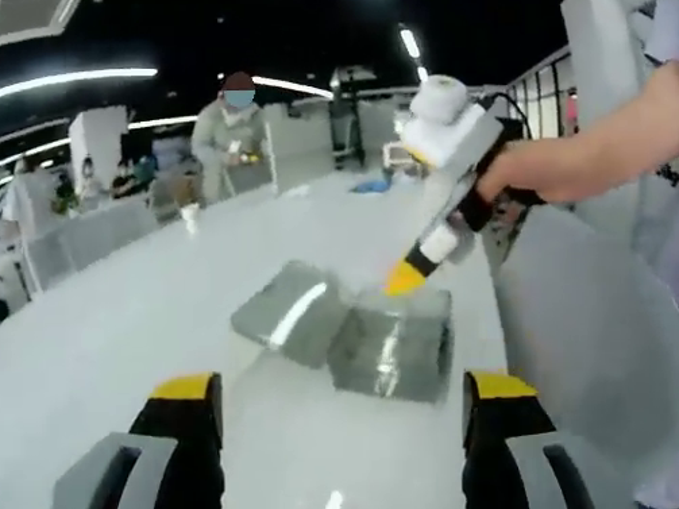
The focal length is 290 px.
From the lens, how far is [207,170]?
63.47 inches

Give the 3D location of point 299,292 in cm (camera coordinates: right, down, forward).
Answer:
(-5.4, 5.1, 38.0)

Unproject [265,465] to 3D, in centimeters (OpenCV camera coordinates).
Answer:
(-6.8, 19.5, 20.5)

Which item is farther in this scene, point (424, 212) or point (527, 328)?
point (424, 212)

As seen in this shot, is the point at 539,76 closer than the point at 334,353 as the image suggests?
No

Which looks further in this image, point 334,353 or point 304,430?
point 334,353

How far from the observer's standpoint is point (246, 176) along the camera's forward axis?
1.638 metres

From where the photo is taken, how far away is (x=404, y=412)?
0.832 feet

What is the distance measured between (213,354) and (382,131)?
216.53 inches

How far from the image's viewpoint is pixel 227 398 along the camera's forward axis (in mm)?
282

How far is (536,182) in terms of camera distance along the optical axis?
175 millimetres

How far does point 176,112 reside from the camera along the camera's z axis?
377.8cm

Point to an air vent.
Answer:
[31, 4]

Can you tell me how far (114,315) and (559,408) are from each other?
2.408ft

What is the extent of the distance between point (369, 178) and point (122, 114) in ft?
15.146

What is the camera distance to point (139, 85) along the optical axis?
10.410 ft

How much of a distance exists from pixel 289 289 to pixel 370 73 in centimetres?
568.3

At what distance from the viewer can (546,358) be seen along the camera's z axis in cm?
24.4
